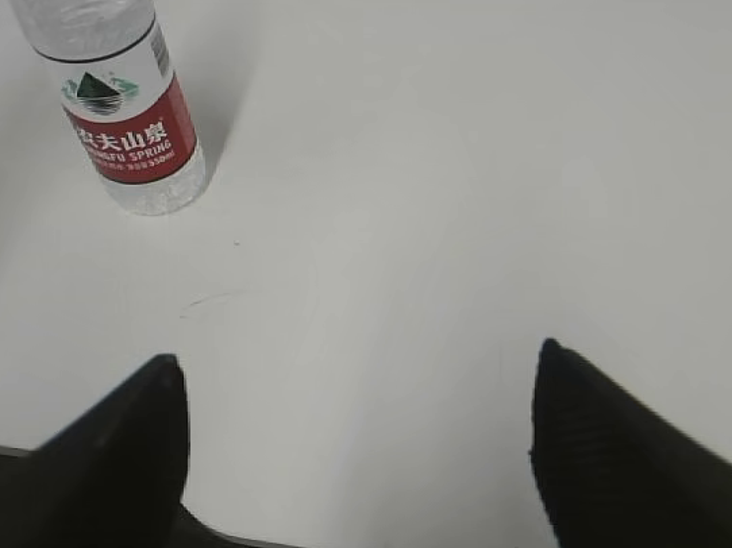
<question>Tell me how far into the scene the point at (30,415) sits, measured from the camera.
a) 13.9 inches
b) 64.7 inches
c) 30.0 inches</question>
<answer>a</answer>
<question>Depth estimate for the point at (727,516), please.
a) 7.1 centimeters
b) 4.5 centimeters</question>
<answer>a</answer>
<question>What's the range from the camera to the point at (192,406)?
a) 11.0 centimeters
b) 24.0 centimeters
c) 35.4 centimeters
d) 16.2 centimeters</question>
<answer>c</answer>
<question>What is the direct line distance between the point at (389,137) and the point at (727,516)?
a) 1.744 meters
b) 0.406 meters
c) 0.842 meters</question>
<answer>b</answer>
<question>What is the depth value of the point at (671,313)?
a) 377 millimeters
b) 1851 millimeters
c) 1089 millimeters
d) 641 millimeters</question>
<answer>a</answer>
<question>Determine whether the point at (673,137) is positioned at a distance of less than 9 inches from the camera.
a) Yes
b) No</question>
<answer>b</answer>
